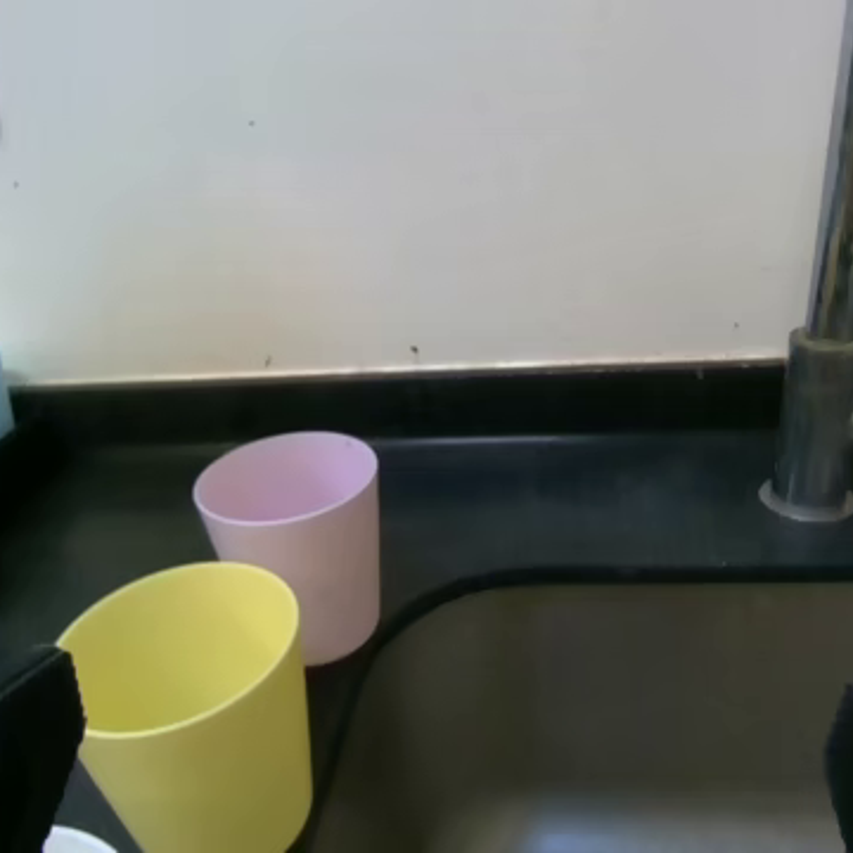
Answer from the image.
Question: Working rightmost-first in the camera view, which should be grasped before the other, the pink cup at (x=285, y=494) or the faucet?
Answer: the faucet

Question: Pulling the faucet toward the side edge of the photo it's closest to: right or left?
Answer: right

Question: If the goal is to get the yellow cup at (x=181, y=648) nearer the photo's vertical midline, should I tap its left or right side?
Answer: left

Question: With columns numbered from the right edge, is the column shift that would bring the pink cup at (x=285, y=494) to the centre negative or positive?
Answer: negative

Question: Gripper's leading side when heading for the yellow cup at (x=181, y=648), camera view: left or right?
Answer: left

